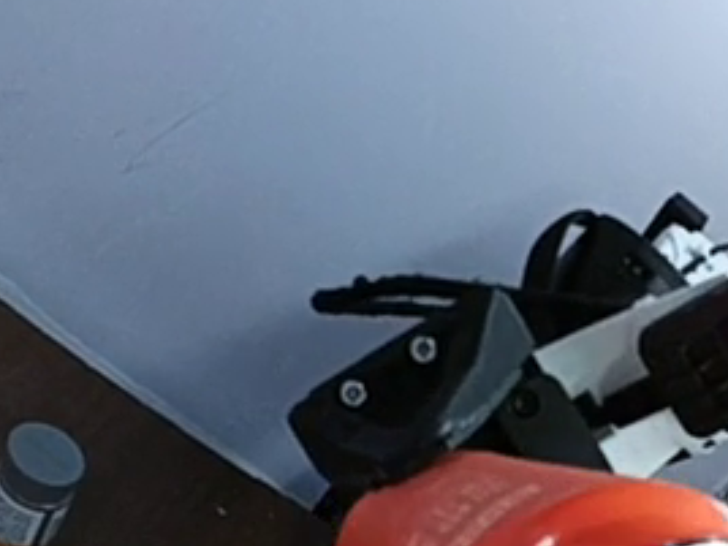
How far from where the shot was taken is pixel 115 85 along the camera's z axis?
0.801 meters

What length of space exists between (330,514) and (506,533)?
769 mm

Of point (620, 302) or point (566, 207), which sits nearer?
point (620, 302)

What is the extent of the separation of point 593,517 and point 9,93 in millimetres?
826

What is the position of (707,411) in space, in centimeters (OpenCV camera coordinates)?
(9.2, 3.7, 23.3)

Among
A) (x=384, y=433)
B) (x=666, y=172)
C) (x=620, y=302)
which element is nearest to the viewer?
(x=384, y=433)

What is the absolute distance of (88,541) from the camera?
0.642m

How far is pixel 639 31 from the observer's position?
69.8 cm

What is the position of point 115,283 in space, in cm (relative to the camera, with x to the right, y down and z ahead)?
(-23.8, 0.8, 85.7)

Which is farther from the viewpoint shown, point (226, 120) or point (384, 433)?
point (226, 120)

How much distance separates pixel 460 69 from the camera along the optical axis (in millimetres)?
737

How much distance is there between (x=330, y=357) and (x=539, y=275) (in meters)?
0.517

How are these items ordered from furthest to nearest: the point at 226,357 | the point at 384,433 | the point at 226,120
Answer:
the point at 226,357 > the point at 226,120 > the point at 384,433

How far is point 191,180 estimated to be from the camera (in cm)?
81.2

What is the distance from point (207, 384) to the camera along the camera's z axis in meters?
0.869

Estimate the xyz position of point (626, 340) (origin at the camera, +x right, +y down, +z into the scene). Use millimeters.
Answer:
(72, 19, 246)

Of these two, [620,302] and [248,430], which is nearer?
[620,302]

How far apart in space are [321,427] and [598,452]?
0.248 ft

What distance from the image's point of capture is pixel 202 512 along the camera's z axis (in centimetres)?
74.0

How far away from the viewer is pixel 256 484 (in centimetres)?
81.0

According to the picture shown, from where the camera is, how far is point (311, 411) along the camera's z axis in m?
0.233

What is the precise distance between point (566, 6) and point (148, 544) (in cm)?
53.3

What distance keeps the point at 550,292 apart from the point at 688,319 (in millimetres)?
96
